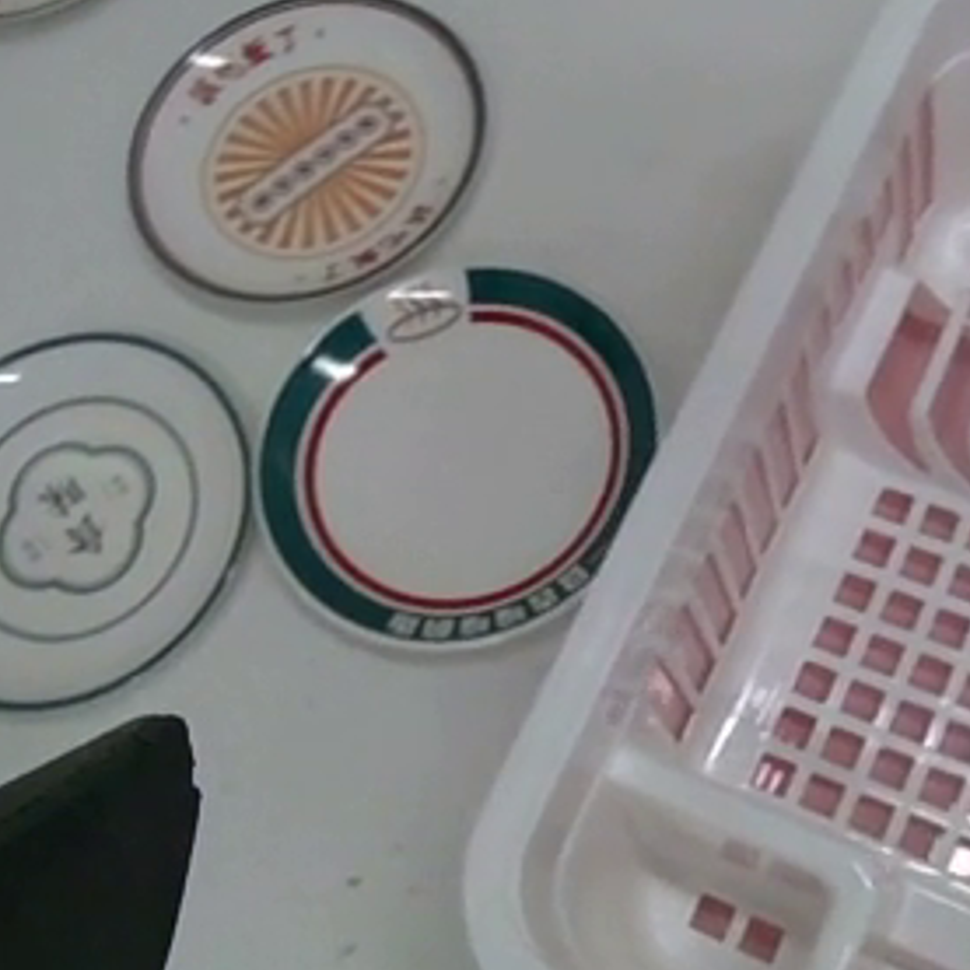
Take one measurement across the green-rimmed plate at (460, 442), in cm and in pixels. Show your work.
Actual size ~ 17.8 cm
Edge pixels: (361, 635), (540, 278)
Size in pixels = sqrt((540 - 361)**2 + (635 - 278)**2) = 399 px
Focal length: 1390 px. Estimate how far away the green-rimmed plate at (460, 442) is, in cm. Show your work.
Distance = focal length * actual size / size in pixels = 1390 * 17.8 / 399 = 62.0 cm
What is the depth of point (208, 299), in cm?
65.6
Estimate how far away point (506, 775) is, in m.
0.409
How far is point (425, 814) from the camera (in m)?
0.558
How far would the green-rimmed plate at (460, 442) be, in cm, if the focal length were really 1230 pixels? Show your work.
Distance = focal length * actual size / size in pixels = 1230 * 17.8 / 399 = 54.9 cm
